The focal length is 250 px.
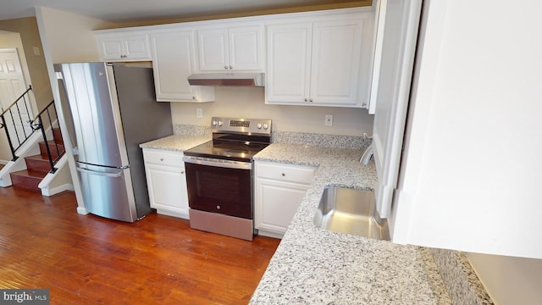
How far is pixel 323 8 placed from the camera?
235 centimetres

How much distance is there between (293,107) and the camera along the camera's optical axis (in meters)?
2.63

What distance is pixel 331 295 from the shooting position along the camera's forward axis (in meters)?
0.74

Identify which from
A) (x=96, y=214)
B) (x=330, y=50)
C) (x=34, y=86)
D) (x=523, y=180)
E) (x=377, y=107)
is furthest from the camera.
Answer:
(x=34, y=86)

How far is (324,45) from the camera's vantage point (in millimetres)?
2125

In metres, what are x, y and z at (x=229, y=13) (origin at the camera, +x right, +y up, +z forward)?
(-0.44, 1.47, 2.67)

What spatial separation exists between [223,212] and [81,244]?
55.6 inches

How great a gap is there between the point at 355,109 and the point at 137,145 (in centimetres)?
230

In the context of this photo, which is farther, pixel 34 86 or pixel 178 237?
pixel 34 86

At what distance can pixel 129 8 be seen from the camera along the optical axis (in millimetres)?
2457

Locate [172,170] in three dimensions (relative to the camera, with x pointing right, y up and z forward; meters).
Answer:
(-1.05, -0.19, 2.68)

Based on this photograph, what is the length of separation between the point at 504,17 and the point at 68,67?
3.24 meters

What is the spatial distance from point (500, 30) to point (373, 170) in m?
1.67

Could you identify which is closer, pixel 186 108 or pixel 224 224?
pixel 224 224

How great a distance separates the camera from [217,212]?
2.53 meters

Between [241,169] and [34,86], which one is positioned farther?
[34,86]

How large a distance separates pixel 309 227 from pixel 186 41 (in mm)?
2276

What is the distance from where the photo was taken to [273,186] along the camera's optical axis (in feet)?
7.60

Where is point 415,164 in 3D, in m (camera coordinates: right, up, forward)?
(0.17, -0.01, 0.30)

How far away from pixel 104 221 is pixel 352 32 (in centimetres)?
322

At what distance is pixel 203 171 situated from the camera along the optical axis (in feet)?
8.05

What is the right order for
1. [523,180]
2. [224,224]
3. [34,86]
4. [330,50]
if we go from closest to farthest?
[523,180] < [330,50] < [224,224] < [34,86]

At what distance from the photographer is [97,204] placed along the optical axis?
113 inches
